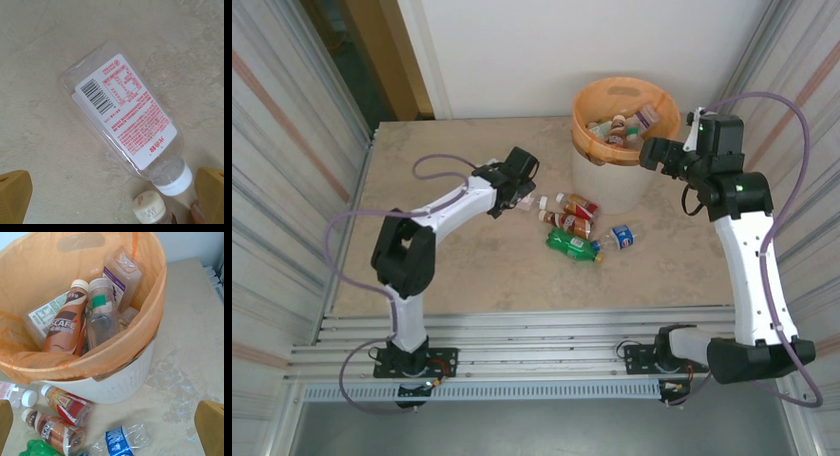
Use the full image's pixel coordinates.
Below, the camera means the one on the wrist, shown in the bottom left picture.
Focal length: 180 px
**How far would my fingertips travel in a straight line to get to the purple-labelled bottle at <119, 274>?
1) 0.723 m
2) 0.422 m
3) 0.246 m**
3) 0.246 m

**how far ahead along the gripper direction is the bin at <126, 376>
1) 0.153 m
2) 0.332 m**
1) 0.153 m

**What is the projected distance from the fingertips to the green-banded bottle at <101, 316> along the approach direction?
1) 0.204 m
2) 0.344 m**
1) 0.204 m

**Find the left/right offset of the green-banded bottle at <101, 316> relative to the tips of the gripper. I need it in metres.**
0.005 m to the left.

**Find the left/right offset of the coffee bottle at <66, 323> relative to the tips of the gripper.
1) 0.055 m to the right
2) 0.055 m to the left**
2) 0.055 m to the left

**How far into the scene is the coffee bottle at <66, 323>, counting from the camera?
1) 0.266 m
2) 0.121 m
3) 0.055 m
4) 0.582 m**
1) 0.266 m

**Determine whether the bin at <126, 376> is positioned to the right of the gripper in the frame.
1) No
2) Yes**
2) Yes

